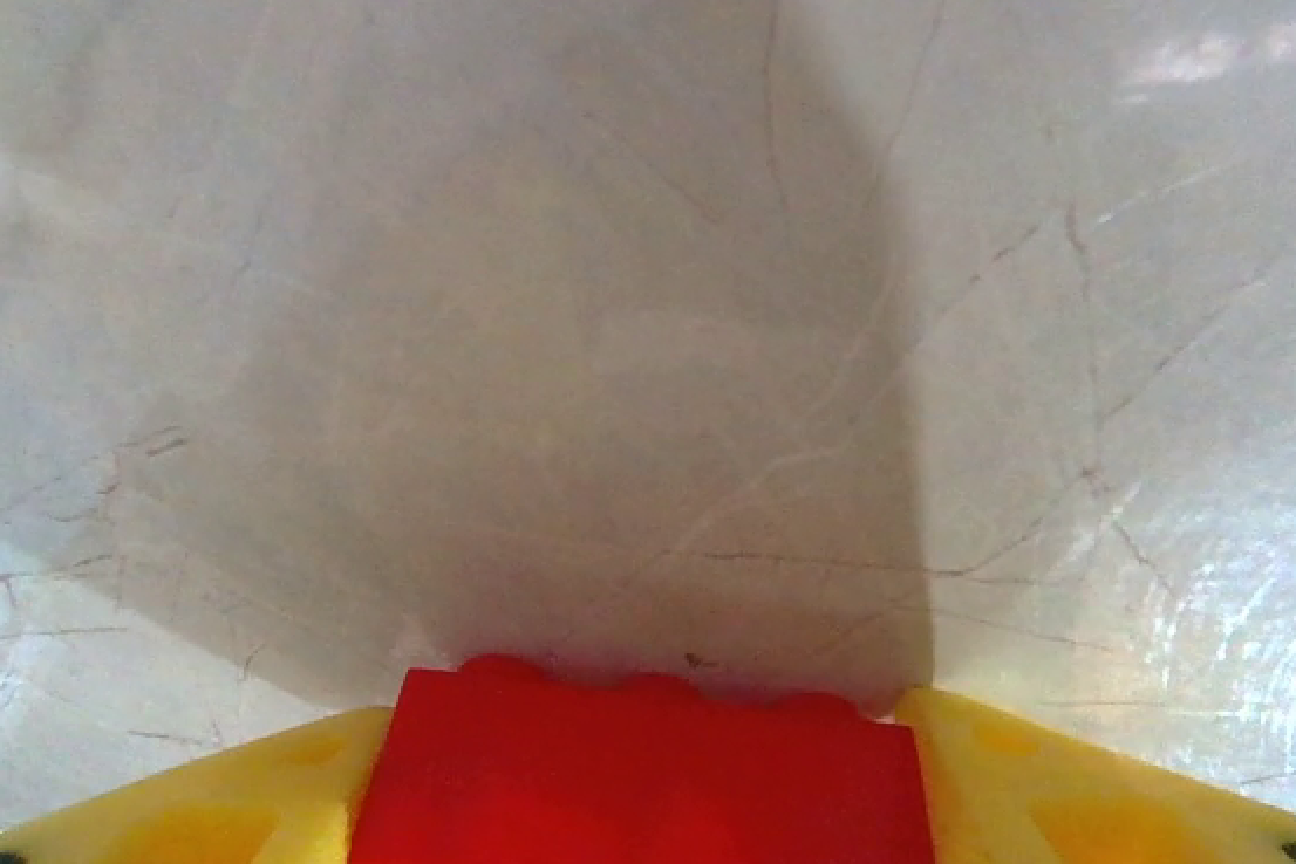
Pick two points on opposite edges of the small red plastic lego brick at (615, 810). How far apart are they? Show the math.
Physical size: about 4.6 cm
Edge pixels: (362, 810), (924, 810)
Size in pixels = 924 - 362 = 562 px
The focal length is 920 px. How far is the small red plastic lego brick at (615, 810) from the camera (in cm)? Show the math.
Depth = focal length * physical size / size in pixels = 920 * 4.6 / 562 = 7.5 cm
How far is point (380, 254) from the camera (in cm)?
6.2
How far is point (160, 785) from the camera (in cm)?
7.2
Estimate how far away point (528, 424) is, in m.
0.071
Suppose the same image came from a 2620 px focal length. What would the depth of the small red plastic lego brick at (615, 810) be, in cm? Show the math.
Depth = focal length * physical size / size in pixels = 2620 * 4.6 / 562 = 21.4 cm
